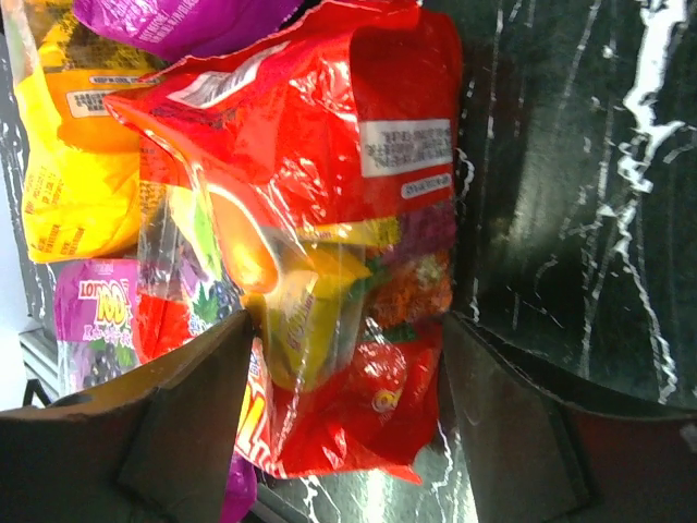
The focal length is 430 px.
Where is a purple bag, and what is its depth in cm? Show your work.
Position in the image: (172, 29)
Edges: (94, 30), (274, 30)
Span in the image = 274 - 94 = 180 px
Physical span ≈ 6.6 cm
Distance from the camera = focal length * physical span / span in the image = 430 * 6.6 / 180 = 15.8 cm
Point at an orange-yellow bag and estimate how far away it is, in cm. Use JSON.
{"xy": [81, 206], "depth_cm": 21.4}
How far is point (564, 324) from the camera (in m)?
0.135
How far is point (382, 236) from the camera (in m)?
0.116
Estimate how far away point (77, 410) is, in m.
0.065
